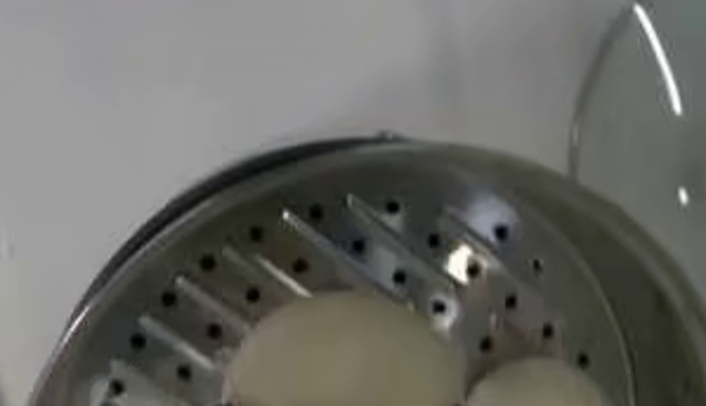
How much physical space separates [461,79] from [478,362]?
0.21m

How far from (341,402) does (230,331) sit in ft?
0.42

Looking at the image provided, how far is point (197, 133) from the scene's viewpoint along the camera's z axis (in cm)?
46.7

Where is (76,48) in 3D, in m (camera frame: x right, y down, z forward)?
(-0.162, -0.090, 0.448)

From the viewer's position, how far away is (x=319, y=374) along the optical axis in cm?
23.1

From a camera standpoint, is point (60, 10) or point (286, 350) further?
point (60, 10)

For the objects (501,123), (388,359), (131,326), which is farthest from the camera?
(501,123)

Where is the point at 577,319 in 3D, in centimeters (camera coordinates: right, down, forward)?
(10.6, 5.6, 37.3)

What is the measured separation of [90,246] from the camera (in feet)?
1.50

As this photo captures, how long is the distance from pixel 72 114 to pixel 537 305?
283 millimetres

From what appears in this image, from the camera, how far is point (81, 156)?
45.2 centimetres

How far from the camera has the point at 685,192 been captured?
544 millimetres

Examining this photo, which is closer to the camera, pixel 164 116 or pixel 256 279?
pixel 256 279

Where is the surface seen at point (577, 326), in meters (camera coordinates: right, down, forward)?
(0.107, 0.060, 0.374)

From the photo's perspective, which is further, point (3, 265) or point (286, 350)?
point (3, 265)

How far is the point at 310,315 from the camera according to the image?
24.1cm

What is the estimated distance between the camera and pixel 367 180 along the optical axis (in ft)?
1.14

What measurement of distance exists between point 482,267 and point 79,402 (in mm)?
192

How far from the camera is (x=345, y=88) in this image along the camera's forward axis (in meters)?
0.49

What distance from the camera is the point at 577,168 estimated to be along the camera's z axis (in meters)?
0.53

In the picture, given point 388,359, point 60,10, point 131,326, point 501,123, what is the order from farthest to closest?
point 501,123 → point 60,10 → point 131,326 → point 388,359

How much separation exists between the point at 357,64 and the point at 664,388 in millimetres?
256

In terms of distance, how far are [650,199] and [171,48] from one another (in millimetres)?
332
